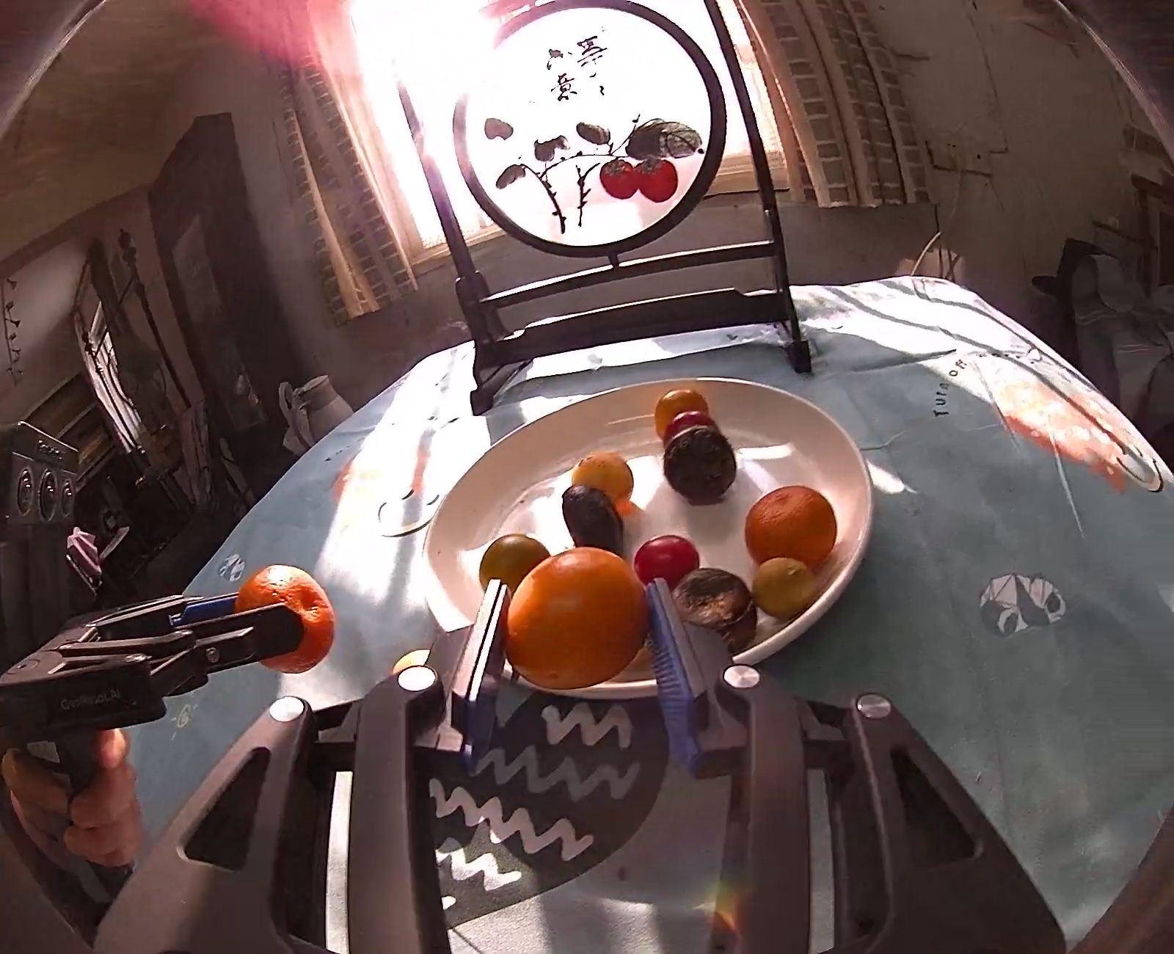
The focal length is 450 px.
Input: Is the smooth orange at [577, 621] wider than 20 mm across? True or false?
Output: True.
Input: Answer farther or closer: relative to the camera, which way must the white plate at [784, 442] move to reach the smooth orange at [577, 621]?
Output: Closer.
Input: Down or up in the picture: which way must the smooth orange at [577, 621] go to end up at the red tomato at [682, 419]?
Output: Up.
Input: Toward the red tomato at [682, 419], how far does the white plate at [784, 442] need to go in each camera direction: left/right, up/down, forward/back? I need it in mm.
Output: 71 mm to the left / 13 mm up / 0 mm forward.
